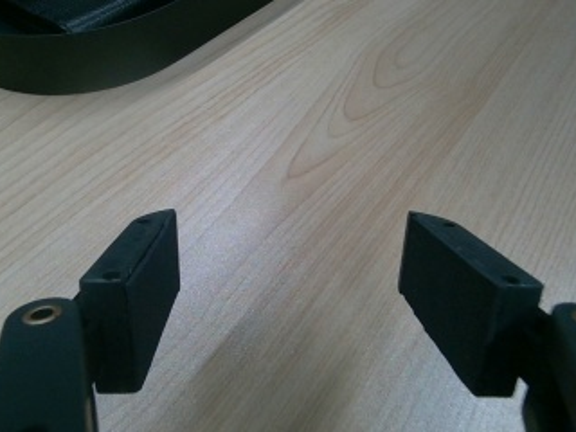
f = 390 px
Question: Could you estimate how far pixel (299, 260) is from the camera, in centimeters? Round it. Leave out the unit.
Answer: 14

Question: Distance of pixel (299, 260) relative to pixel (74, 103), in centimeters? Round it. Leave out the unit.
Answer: 13

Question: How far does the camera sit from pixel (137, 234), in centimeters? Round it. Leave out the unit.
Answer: 8

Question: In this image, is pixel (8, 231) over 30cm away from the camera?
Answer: No.

